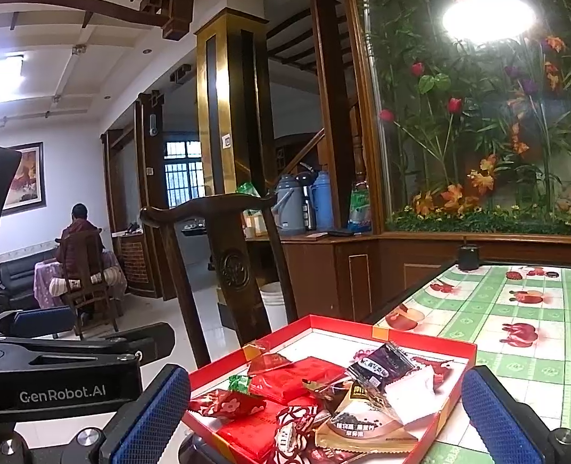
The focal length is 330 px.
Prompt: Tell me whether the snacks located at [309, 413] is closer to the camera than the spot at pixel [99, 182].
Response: Yes.

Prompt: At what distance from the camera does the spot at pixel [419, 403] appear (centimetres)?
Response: It's roughly 24.0 centimetres from the lens.

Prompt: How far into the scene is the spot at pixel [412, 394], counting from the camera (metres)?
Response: It's 0.257 metres away.

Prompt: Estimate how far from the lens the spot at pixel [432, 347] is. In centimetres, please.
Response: It's about 35.5 centimetres away.

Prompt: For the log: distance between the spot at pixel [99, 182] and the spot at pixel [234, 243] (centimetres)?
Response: Approximately 459.9 centimetres.

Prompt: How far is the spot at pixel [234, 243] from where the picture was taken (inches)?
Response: 32.7 inches.

